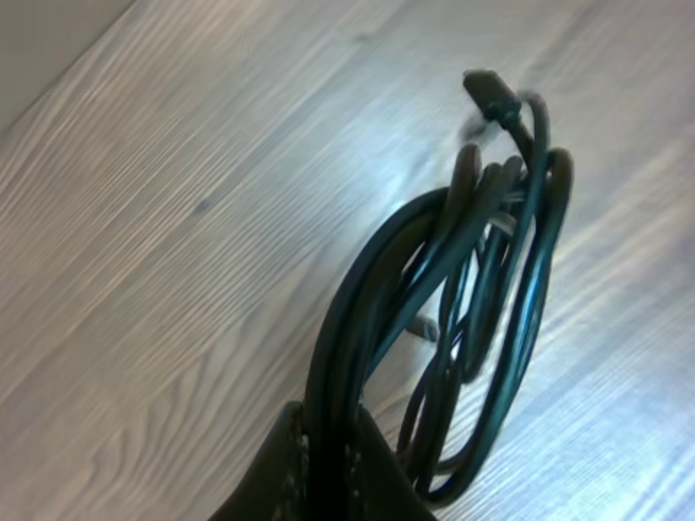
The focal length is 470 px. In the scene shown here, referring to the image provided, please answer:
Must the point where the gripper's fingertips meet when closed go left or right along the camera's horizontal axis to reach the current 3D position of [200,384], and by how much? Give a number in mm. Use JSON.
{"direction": "left", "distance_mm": 113}

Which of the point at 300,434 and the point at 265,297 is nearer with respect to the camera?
the point at 300,434

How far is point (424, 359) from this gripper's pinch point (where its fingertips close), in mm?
273

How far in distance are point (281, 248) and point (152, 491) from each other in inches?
8.80

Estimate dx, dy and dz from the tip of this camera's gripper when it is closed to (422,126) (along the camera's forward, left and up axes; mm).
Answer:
(264, -60, 135)

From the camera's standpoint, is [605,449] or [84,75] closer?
[605,449]

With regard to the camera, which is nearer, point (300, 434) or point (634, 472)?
point (300, 434)

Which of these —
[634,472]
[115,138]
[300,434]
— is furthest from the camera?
[115,138]

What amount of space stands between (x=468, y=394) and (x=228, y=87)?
304 millimetres

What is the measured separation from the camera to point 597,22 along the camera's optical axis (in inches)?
13.78

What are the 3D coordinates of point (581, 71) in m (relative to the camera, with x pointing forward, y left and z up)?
(0.351, -0.173, 0.140)

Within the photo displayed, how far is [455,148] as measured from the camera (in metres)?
0.357

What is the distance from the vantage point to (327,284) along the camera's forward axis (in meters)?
0.364

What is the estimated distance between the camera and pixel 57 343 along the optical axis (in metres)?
0.381

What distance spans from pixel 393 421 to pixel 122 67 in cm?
35.7

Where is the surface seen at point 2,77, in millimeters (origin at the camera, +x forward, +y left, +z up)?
(348, 263, 140)

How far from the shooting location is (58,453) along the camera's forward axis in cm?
38.0

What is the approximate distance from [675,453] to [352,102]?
35.2 cm

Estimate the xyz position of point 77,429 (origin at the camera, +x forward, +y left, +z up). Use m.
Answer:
(0.379, 0.223, -0.139)

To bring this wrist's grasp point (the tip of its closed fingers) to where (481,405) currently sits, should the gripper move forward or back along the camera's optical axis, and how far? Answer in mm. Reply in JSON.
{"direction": "forward", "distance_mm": 264}

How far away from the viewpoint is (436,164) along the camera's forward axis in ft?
1.174

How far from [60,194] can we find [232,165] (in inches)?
5.87

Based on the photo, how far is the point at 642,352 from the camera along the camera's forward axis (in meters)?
0.347

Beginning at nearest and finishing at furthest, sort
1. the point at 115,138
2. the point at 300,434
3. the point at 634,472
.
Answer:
the point at 300,434
the point at 634,472
the point at 115,138

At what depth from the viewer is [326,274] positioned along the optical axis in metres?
0.364

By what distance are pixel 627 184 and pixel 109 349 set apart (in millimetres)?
421

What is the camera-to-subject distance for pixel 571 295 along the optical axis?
351 millimetres
